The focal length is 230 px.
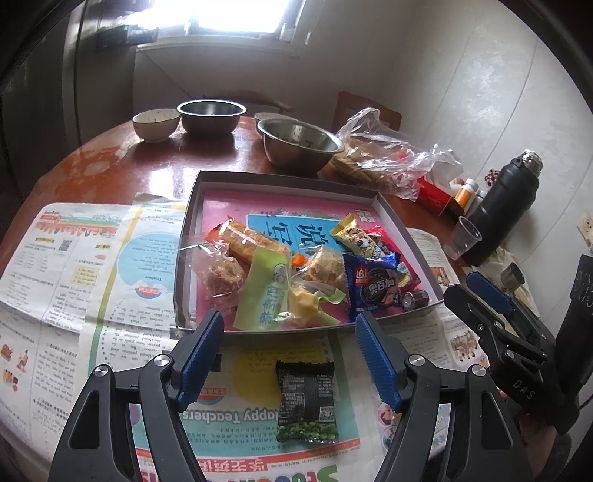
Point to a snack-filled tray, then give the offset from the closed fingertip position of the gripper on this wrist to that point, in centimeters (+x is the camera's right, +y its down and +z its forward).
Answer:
(282,182), offset (-1.4, -14.0, 19.5)

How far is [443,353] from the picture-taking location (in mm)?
232

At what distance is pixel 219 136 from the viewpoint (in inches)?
17.64

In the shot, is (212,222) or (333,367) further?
(212,222)

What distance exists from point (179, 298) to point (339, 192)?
0.29 meters

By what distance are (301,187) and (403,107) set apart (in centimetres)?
119.4

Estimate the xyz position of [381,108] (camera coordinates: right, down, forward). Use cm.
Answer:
(50.4, -81.4, 102.4)

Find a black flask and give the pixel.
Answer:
(506, 211)

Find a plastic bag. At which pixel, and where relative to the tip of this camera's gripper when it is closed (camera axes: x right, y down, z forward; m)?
(386, 159), offset (0.179, -0.213, 0.253)

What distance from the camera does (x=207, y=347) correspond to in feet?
0.30

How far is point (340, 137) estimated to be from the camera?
1.363ft

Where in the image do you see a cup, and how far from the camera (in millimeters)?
(461, 243), 358 millimeters

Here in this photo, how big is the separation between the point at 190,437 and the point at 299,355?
0.12 metres

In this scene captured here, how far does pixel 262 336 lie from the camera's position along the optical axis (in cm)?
16.7

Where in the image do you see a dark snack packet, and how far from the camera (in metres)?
[307, 400], 0.151 metres

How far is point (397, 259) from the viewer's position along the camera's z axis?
24.2 centimetres

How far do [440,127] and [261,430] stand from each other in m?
1.25

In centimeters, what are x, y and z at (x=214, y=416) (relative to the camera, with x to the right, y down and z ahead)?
(-6.1, 12.9, 14.0)

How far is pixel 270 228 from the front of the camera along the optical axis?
0.28m

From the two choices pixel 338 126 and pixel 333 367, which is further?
pixel 338 126

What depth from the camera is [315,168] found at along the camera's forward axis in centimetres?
40.3

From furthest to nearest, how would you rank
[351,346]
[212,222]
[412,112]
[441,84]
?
1. [412,112]
2. [441,84]
3. [212,222]
4. [351,346]
